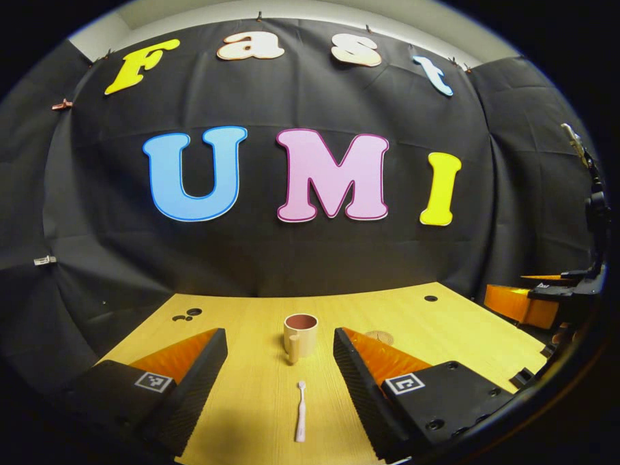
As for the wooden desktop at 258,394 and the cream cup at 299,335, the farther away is the cream cup.
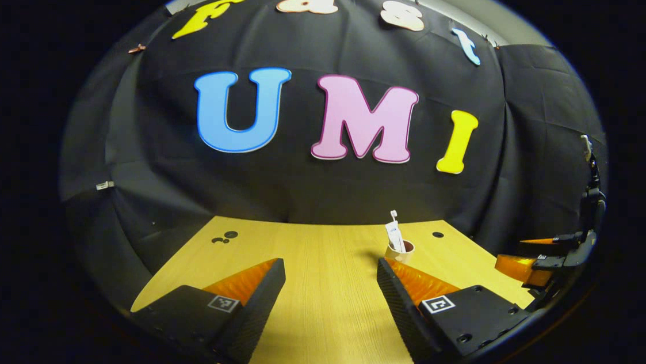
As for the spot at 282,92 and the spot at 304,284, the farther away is the spot at 282,92.
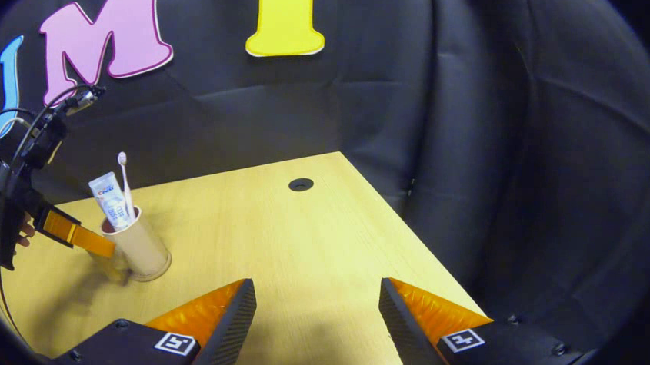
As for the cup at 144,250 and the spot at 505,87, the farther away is the spot at 505,87.
